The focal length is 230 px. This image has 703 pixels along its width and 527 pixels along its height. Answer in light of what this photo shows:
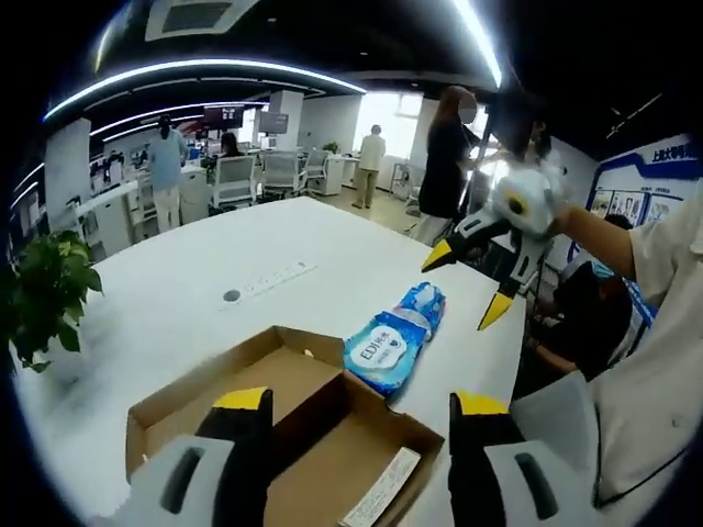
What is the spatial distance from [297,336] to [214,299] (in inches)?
10.46

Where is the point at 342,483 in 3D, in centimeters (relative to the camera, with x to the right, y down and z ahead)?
(-2.5, 25.3, 21.5)

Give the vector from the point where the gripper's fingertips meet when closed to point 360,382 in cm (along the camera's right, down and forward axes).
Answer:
(0.1, 6.6, 13.7)

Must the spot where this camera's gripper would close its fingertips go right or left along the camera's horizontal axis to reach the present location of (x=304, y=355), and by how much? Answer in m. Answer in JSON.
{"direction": "left", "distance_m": 0.083}

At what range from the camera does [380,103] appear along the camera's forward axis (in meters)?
3.83

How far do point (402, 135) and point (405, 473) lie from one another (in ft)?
16.48

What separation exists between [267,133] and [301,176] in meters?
0.96

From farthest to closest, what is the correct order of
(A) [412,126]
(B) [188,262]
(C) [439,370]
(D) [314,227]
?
(A) [412,126] > (D) [314,227] > (B) [188,262] > (C) [439,370]

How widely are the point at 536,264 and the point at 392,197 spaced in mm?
4722

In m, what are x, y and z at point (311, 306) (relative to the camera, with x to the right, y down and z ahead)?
(-0.109, 0.046, 0.490)

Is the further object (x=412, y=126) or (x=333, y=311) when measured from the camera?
(x=412, y=126)

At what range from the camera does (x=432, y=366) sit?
406 mm

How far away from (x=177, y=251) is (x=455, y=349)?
0.84 metres

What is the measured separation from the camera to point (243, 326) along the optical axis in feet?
1.33

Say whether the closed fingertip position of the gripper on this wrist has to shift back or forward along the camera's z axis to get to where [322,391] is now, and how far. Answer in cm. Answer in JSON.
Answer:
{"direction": "forward", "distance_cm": 12.6}

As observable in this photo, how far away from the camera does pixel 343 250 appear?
0.72 metres

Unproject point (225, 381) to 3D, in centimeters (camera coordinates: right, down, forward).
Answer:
(-20.9, 14.7, 28.8)

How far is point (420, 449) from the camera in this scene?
0.24 metres

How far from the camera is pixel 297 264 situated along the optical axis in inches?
24.29

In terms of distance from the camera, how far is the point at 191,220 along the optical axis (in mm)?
2119

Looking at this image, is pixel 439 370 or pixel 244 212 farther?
pixel 244 212

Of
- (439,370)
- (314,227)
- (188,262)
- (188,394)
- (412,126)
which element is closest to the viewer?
(188,394)

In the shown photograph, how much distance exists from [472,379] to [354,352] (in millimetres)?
241

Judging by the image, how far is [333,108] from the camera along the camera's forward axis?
4277mm

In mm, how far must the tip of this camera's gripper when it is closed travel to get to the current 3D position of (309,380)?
169

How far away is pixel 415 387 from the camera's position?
1.193 ft
